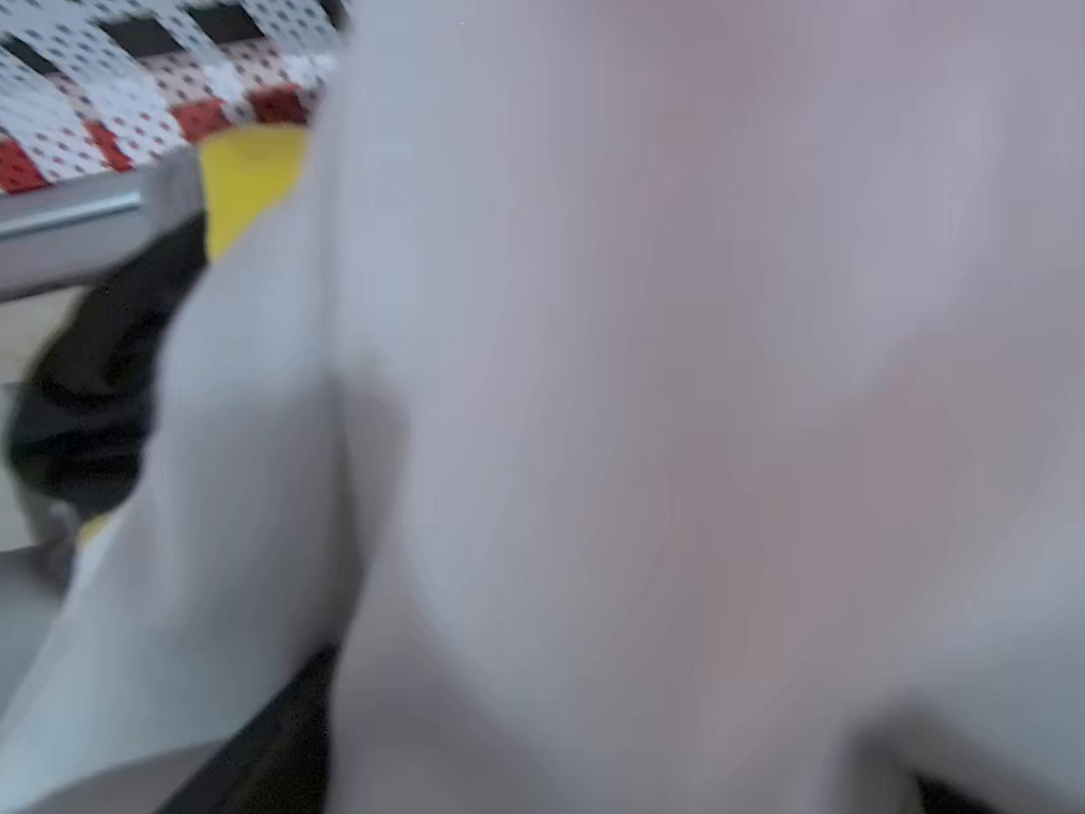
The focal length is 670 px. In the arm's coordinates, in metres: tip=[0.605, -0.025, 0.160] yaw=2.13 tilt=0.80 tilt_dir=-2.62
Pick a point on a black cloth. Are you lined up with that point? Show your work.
Black cloth: pixel (85, 402)
Going straight down, the gripper lands at: (619, 616)
Offset right in the picture: about -0.134 m
Offset up in the picture: about 0.052 m
Picture right, in the arm's axes = (cos(yaw), sin(yaw)) = (cos(2.13), sin(2.13)) = (-0.531, 0.848)
Picture up, in the arm's axes = (-sin(yaw), cos(yaw)) = (-0.848, -0.531)
Move = offset right * picture right + offset up * picture up = -0.134 * (-0.531, 0.848) + 0.052 * (-0.848, -0.531) = (0.027, -0.141) m
New position = tip + move = (0.605, -0.025) + (0.027, -0.141) = (0.632, -0.166) m
Length of the move = sqrt(0.027^2 + (-0.141)^2) = 0.144 m
Lined up (within 0.02 m)? 0.144 >= 0.02, so no
